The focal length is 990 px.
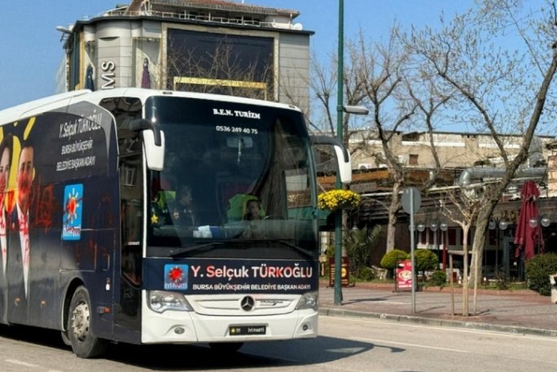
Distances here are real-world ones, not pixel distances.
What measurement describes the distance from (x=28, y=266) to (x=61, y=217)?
4.77ft

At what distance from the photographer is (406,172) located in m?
43.7

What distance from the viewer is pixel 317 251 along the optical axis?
41.8 feet

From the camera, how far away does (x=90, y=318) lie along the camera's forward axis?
1291 centimetres

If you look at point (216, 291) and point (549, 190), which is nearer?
point (216, 291)

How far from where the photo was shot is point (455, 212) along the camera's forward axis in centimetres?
3996

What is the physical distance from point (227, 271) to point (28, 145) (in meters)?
4.92

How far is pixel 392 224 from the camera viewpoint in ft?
138

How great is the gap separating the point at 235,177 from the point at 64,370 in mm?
3134

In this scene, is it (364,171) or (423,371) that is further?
(364,171)

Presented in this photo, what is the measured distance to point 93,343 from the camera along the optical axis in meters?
12.9

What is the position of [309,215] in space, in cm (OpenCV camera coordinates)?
(41, 38, 1271)

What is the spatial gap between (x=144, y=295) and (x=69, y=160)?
2968mm

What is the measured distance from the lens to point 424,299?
2864cm

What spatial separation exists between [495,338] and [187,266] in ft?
27.1

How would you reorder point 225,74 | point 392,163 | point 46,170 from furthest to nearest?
point 225,74 → point 392,163 → point 46,170

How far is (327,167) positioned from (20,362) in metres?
28.7

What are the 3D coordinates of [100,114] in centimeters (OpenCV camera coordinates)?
(-236, -95, 1302)

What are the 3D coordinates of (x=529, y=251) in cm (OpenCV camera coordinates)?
(810, 211, 3179)

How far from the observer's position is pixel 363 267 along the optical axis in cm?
4125

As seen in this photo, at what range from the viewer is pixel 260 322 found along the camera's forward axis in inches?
481

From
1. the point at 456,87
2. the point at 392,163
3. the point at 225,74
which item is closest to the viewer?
the point at 456,87

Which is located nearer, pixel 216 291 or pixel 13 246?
pixel 216 291
